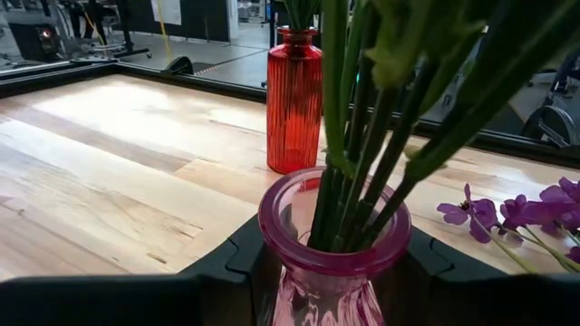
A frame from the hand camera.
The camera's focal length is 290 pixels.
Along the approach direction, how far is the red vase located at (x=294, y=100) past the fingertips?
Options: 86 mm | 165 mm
165 mm
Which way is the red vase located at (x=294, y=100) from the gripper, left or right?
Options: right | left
left
